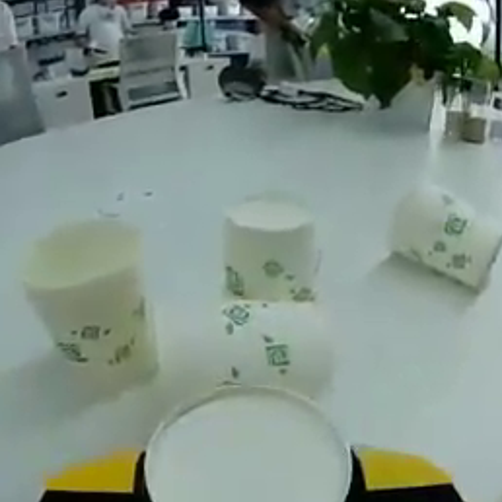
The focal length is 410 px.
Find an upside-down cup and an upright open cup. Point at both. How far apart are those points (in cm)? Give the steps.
Upside-down cup: at (269, 248), depth: about 22.2 cm
Upright open cup: at (90, 296), depth: about 18.9 cm
Offset in the image plane: about 9.1 cm
Depth offset = 22.2 - 18.9 = 3.3 cm
Distance = sqrt(offset in the image plane^2 + depth offset^2) = sqrt(9.1^2 + 3.3^2) = 9.7 cm
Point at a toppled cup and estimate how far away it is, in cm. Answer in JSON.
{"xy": [446, 234], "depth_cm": 29.0}
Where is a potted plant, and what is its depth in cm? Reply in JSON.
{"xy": [394, 35], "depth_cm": 61.5}
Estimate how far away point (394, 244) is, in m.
0.329
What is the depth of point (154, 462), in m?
0.090
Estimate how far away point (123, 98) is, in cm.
273.3
